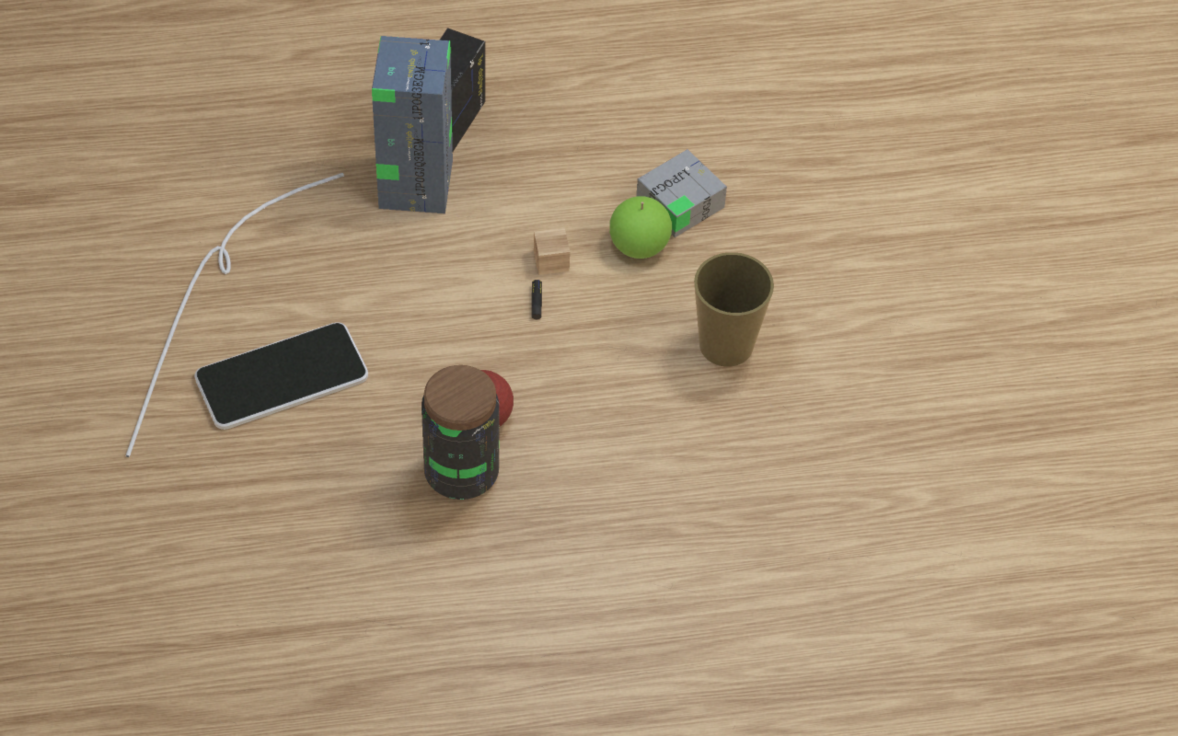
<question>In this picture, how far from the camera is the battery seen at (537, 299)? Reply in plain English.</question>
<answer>Seen from the camera, the battery seen at (537, 299) lies at a depth of 2.53 metres.</answer>
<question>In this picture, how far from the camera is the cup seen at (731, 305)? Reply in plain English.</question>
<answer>Seen from the camera, the cup seen at (731, 305) lies at a depth of 2.51 metres.</answer>
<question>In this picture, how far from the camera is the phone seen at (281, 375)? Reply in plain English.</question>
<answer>Seen from the camera, the phone seen at (281, 375) lies at a depth of 2.47 metres.</answer>
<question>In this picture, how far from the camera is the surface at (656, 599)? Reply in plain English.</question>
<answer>Seen from the camera, the surface at (656, 599) lies at a depth of 2.34 metres.</answer>
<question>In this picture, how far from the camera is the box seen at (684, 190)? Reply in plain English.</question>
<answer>Seen from the camera, the box seen at (684, 190) lies at a depth of 2.59 metres.</answer>
